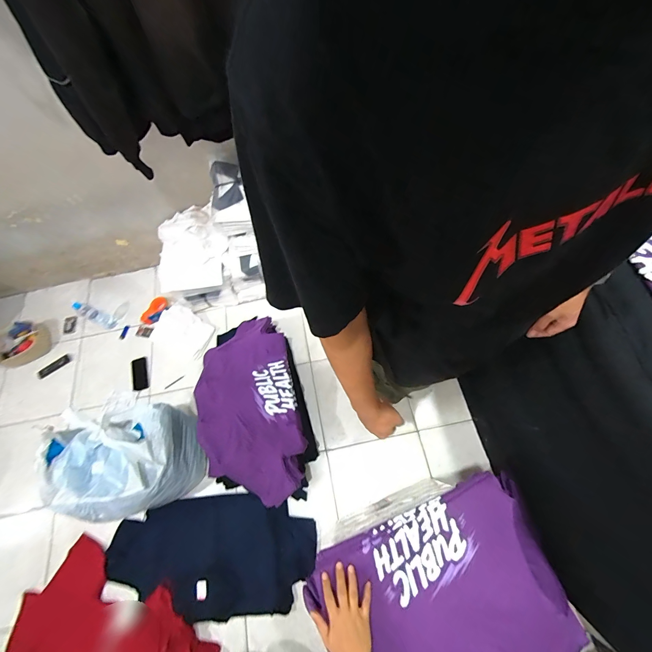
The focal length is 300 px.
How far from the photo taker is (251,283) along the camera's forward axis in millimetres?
1426

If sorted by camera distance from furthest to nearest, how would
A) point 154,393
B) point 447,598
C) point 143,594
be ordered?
point 154,393
point 143,594
point 447,598

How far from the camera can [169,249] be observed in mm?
1367

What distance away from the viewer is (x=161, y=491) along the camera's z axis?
1.031m

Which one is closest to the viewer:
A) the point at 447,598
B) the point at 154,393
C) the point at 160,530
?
the point at 447,598

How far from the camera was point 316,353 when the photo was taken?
1.410 m

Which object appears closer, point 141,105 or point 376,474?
point 141,105

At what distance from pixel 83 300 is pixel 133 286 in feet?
0.883

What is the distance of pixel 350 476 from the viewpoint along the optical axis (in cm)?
123.7

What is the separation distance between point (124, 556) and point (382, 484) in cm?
99.5

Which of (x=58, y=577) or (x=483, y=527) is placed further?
(x=58, y=577)

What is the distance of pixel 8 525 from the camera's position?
122.0 centimetres

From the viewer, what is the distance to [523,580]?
698 mm

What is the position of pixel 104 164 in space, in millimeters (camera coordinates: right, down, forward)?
(-776, -566, 1065)

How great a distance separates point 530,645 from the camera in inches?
25.24

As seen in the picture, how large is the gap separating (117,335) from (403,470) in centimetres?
146.3

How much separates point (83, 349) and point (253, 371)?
0.921 metres

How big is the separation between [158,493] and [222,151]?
1.233m

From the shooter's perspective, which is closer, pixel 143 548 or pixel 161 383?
pixel 143 548

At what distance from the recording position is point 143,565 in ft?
3.600

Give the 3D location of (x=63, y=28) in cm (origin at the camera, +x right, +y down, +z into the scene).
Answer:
(-51.2, -58.0, 59.4)

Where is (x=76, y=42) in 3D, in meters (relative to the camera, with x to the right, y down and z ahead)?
(-0.504, -0.572, 0.615)

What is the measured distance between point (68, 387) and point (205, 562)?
1.044 meters
